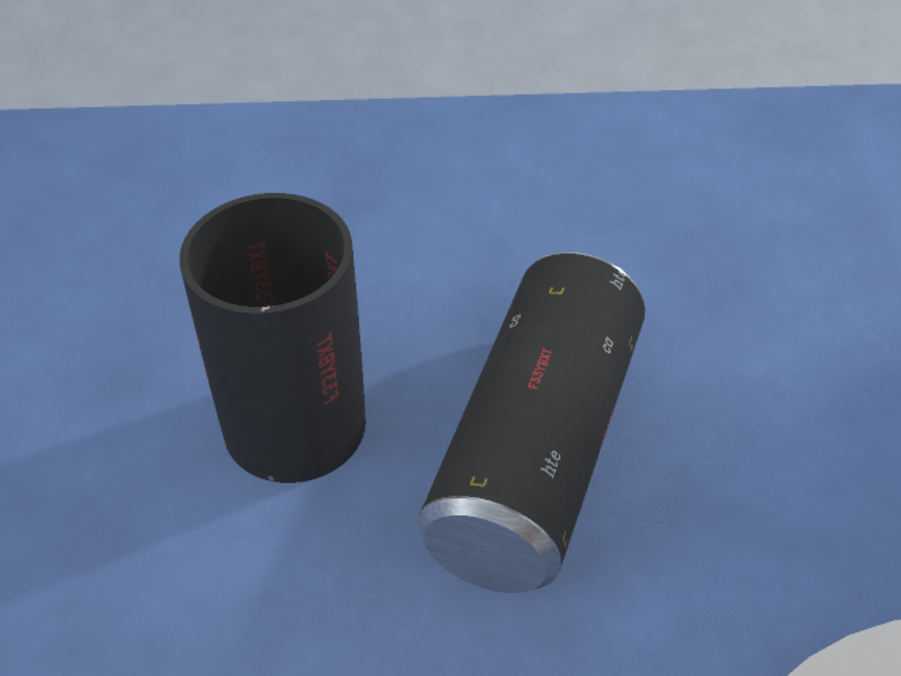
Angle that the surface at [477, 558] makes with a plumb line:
0 degrees
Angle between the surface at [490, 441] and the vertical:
73 degrees
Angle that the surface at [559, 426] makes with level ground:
29 degrees
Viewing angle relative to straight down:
42 degrees
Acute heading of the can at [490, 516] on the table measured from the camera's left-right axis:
71 degrees
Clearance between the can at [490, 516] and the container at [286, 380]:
4 centimeters
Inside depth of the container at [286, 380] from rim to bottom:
9 centimeters
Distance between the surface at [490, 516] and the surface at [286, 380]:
9 centimeters
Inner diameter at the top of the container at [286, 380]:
5 centimeters
